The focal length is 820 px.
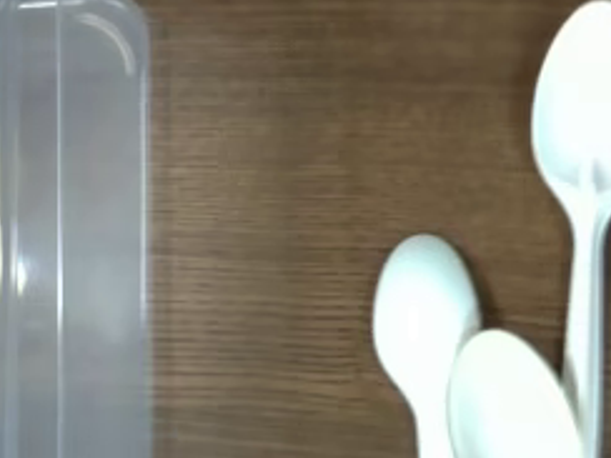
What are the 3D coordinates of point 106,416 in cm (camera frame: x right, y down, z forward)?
(-6.8, 6.5, 28.7)

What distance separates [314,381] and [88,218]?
0.321 feet

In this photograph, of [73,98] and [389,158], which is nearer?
[389,158]

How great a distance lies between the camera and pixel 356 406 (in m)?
0.266

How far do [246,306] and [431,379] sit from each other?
0.067m

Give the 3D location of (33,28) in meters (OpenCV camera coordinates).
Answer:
(-0.097, -0.072, 0.299)

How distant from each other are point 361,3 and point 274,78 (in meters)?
0.039

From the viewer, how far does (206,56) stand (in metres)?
0.286

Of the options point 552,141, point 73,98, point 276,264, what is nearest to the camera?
point 552,141

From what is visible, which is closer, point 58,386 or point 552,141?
point 552,141

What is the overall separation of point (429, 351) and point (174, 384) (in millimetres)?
89

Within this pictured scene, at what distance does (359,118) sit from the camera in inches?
10.67

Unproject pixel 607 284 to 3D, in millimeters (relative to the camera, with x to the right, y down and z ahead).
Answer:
(95, 17, 248)

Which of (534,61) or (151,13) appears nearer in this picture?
(534,61)

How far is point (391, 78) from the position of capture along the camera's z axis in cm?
26.9

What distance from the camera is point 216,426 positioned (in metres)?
0.278

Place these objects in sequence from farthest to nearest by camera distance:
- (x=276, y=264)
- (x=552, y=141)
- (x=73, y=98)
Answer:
(x=73, y=98) > (x=276, y=264) > (x=552, y=141)

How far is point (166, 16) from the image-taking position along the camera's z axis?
0.290 meters

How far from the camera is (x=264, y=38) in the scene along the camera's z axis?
0.281 m

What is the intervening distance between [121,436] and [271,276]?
3.02 inches

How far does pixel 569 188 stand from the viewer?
24.8 cm

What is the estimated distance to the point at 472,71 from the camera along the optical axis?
0.862 ft

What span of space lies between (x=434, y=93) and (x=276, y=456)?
5.16 inches
